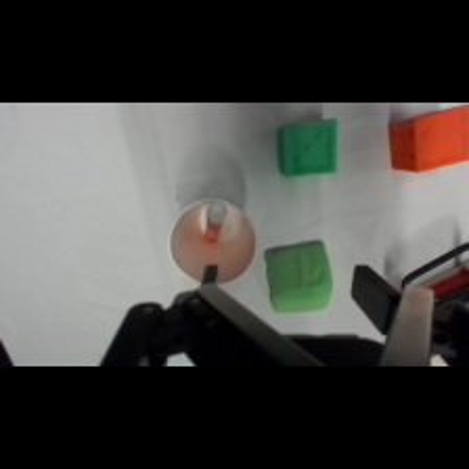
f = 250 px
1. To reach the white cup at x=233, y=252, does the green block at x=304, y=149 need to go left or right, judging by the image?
left
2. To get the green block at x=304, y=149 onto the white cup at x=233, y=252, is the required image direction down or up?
down
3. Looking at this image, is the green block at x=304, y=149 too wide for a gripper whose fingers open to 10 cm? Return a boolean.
false
